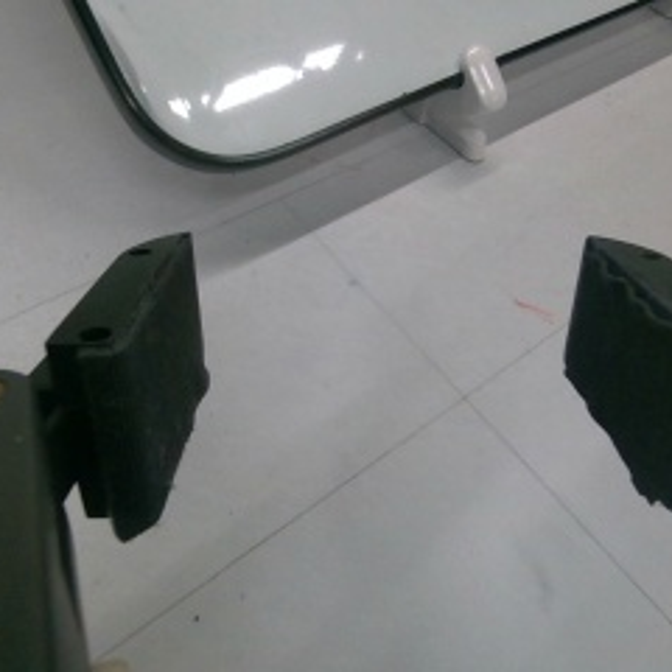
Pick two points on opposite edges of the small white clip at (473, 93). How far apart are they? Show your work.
Actual size ~ 3.3 cm
Edges: (442, 136), (497, 62)
Size in pixels = sqrt((497 - 442)**2 + (136 - 62)**2) = 92 px
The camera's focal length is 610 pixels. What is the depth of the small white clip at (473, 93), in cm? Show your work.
Distance = focal length * actual size / size in pixels = 610 * 3.3 / 92 = 21.9 cm
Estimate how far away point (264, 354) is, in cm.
17.5
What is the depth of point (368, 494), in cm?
15.6
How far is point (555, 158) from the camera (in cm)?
23.8
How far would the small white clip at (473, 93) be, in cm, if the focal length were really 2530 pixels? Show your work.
Distance = focal length * actual size / size in pixels = 2530 * 3.3 / 92 = 90.8 cm
